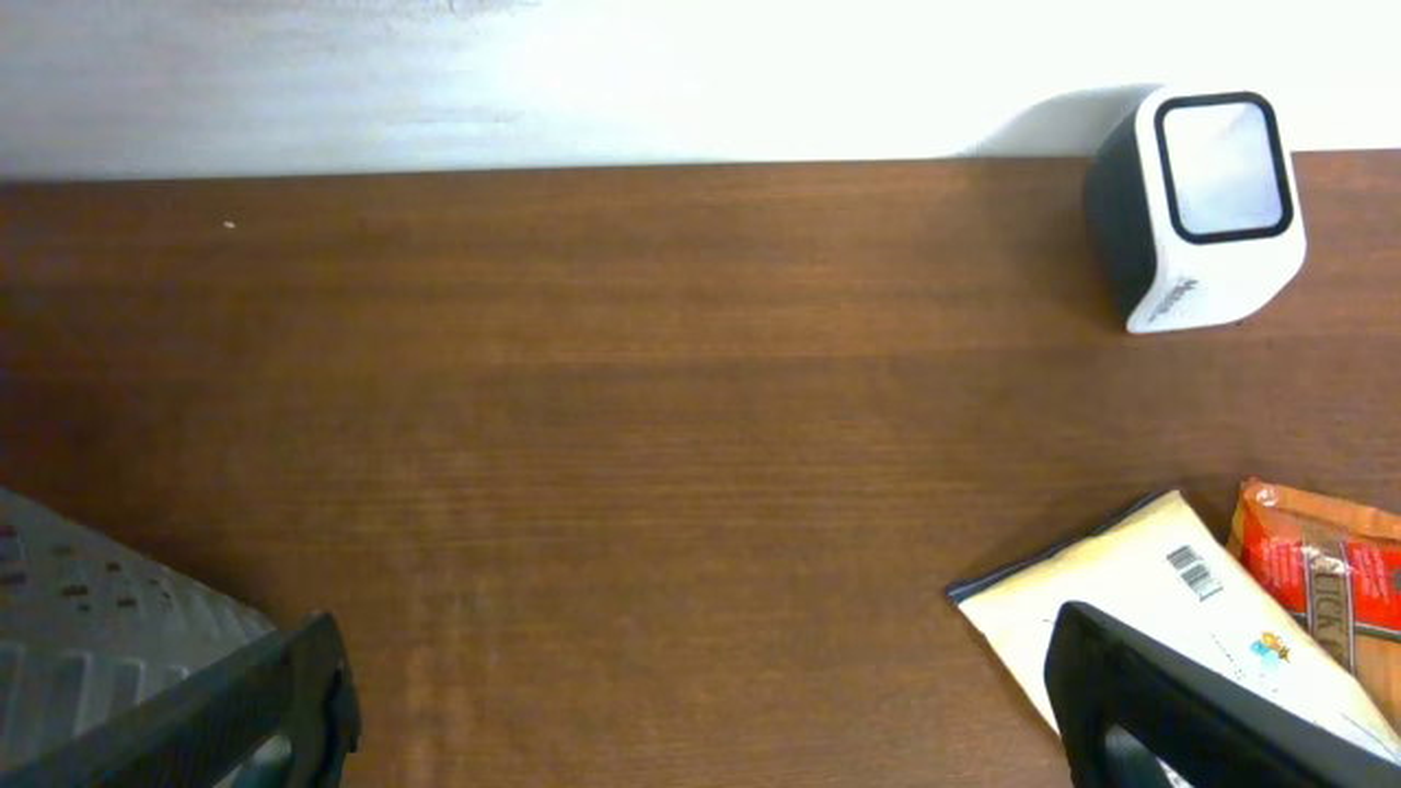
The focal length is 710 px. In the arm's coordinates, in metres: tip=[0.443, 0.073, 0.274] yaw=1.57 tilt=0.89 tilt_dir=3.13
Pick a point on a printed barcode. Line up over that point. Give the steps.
Printed barcode: pixel (1185, 559)
Spot straight below the gripper: (694, 704)
Gap right in the image ≈ 0.243 m
Gap up in the image ≈ 0.066 m
Image right, in the arm's axes = (cos(yaw), sin(yaw)) = (cos(1.57), sin(1.57)) = (0.001, 1.000)
Image up, in the arm's axes = (-sin(yaw), cos(yaw)) = (-1.000, 0.001)
Move = gap right × image right + gap up × image up = 0.243 × (0.001, 1.000) + 0.066 × (-1.000, 0.001) = (-0.066, 0.243) m
Target = tip + move = (0.443, 0.073) + (-0.066, 0.243) = (0.377, 0.316) m
Distance to move = √((-0.066)² + 0.243²) = 0.252 m
Lined up to begin with (within 0.02 m)? 0.252 ≥ 0.02, so no
